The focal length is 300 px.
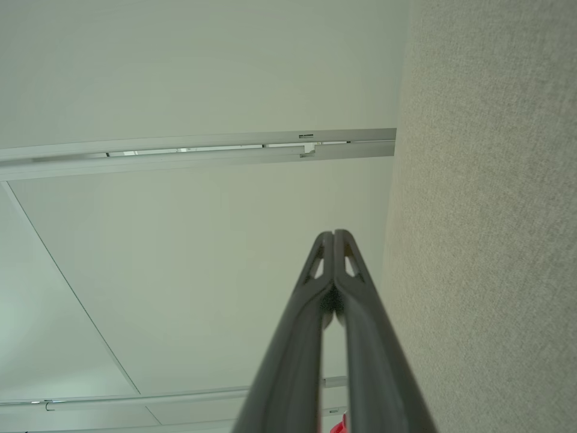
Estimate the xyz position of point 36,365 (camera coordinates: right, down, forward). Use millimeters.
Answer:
(-888, 527, 1115)

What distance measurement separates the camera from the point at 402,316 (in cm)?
38.0

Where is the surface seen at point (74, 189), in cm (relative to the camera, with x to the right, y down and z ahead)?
(-54.3, -7.0, 81.0)

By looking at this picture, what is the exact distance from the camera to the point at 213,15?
0.62 m

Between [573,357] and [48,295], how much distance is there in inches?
47.20

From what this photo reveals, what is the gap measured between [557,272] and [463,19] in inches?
7.55

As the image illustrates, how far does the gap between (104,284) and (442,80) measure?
3.452ft

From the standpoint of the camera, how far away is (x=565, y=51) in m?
0.12

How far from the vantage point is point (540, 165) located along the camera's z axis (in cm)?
14.0

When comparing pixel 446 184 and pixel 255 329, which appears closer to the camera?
pixel 446 184

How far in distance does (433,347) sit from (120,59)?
79.2cm

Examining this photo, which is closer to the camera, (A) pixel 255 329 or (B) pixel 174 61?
(B) pixel 174 61

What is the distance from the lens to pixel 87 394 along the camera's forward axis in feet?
3.95

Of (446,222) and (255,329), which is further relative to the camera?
(255,329)

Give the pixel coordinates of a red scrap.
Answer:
[340,426]

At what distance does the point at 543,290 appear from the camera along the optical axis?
0.14 metres

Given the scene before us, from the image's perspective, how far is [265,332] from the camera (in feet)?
3.57

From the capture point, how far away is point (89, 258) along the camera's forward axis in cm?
91.8
